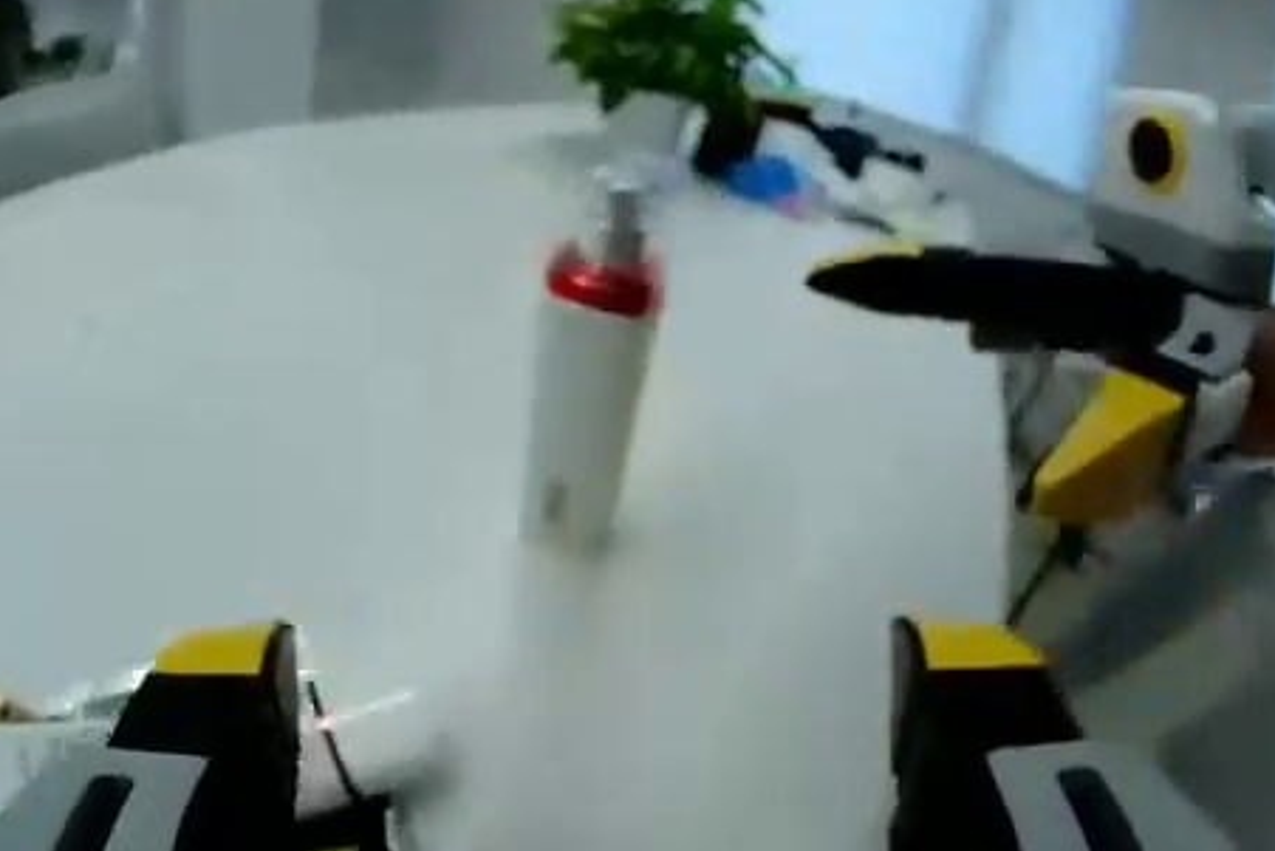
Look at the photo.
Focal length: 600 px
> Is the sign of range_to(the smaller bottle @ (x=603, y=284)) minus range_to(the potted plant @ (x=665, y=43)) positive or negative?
negative
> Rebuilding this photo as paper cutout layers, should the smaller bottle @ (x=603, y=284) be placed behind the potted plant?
no
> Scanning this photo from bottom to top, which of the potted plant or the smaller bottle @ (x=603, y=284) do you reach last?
the potted plant
